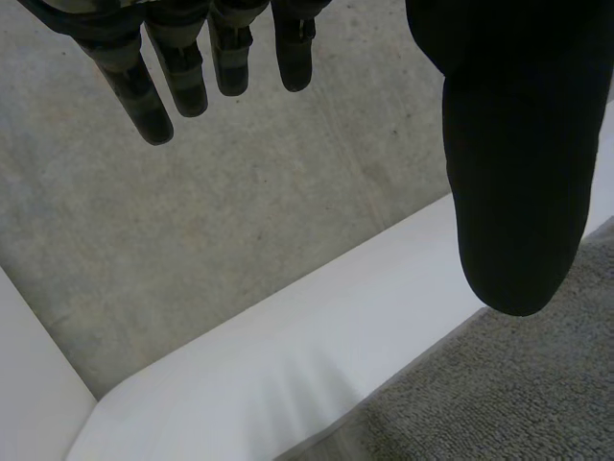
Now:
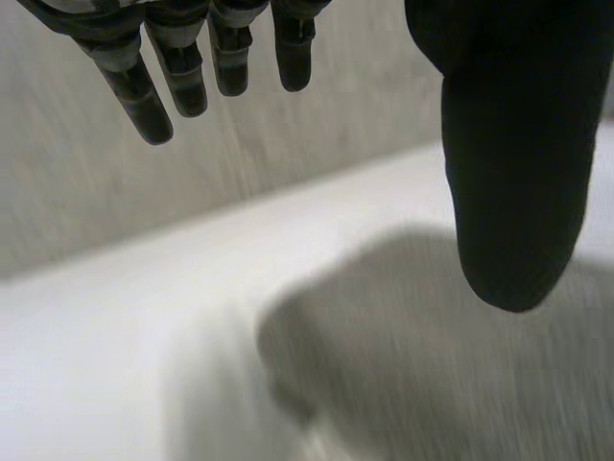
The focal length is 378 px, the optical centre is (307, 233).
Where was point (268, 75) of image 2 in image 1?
[378, 105]
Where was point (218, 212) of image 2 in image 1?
[355, 245]
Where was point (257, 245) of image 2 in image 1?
[421, 261]
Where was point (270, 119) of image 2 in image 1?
[387, 145]
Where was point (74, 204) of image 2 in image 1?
[229, 261]
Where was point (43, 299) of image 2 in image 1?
[228, 350]
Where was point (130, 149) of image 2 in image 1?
[270, 200]
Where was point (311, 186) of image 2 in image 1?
[440, 201]
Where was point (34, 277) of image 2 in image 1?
[205, 335]
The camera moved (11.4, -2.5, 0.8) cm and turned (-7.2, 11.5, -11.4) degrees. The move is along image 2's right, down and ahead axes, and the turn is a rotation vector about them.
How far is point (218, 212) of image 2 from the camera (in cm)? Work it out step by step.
In image 1: (355, 245)
Lens distortion: small
Corrected for the turn = (355, 245) rotated by (7.2, -11.5, 11.4) degrees = (281, 199)
Disparity in x = 281 - 218 = 63 px
Pixels from centre = 281 - 307 = -26 px
Depth = (focal length * move right - pixels from centre * move ahead) / disparity = (378 * 11.4 - (-26) * 0.8) / 63 = (4309.2 - (-20.8)) / 63 = 4330 / 63 = 68.7 cm
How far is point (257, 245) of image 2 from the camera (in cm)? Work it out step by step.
In image 1: (421, 261)
Lens distortion: small
Corrected for the turn = (421, 261) rotated by (7.2, -11.5, 11.4) degrees = (339, 227)
Disparity in x = 339 - 257 = 82 px
Pixels from centre = 339 - 307 = 32 px
Depth = (focal length * move right - pixels from centre * move ahead) / disparity = (378 * 11.4 - 32 * 0.8) / 82 = (4309.2 - 25.6) / 82 = 4283.6 / 82 = 52.2 cm
